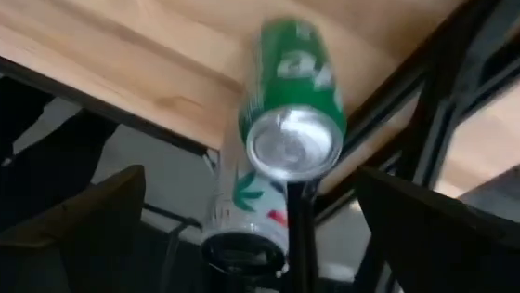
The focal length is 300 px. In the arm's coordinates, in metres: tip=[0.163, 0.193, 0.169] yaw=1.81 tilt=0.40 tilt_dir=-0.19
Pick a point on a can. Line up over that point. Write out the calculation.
Can: at (291, 115)
Spot straight below the gripper: (281, 3)
Offset right in the image ≈ 0.013 m
Offset up in the image ≈ -0.019 m
Image right, in the arm's axes = (cos(yaw), sin(yaw)) = (cos(1.81), sin(1.81)) = (-0.237, 0.972)
Image up, in the arm's axes = (-sin(yaw), cos(yaw)) = (-0.972, -0.237)
Move = offset right × image right + offset up × image up = 0.013 × (-0.237, 0.972) + (-0.019) × (-0.972, -0.237) = (0.015, 0.017) m
Goal = tip + move = (0.163, 0.193) + (0.015, 0.017) = (0.178, 0.210) m
Length of the move = √(0.015² + 0.017²) = 0.023 m
Already lined up (within 0.02 m)? 0.023 ≥ 0.02, so no
